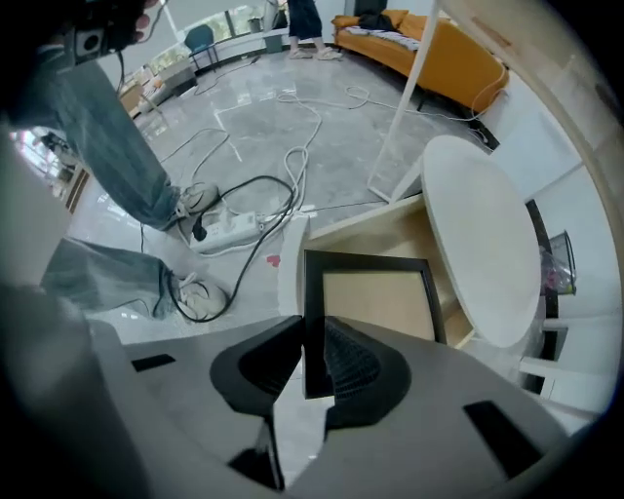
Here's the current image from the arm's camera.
Question: How far is the point at (x=361, y=161) from where the picture was taken?
[1] 86 cm
[2] 21 cm
[3] 43 cm
Answer: [3] 43 cm

Question: Which object, the point at (x=447, y=299) or the point at (x=296, y=273), has more distance to the camera?
[1] the point at (x=296, y=273)
[2] the point at (x=447, y=299)
Answer: [2] the point at (x=447, y=299)

Question: Give me the depth of the point at (x=242, y=315).
[1] 31 cm
[2] 52 cm
Answer: [1] 31 cm

Question: Which object, the point at (x=409, y=227) or the point at (x=211, y=233), has more distance to the camera?
[1] the point at (x=409, y=227)
[2] the point at (x=211, y=233)
Answer: [2] the point at (x=211, y=233)

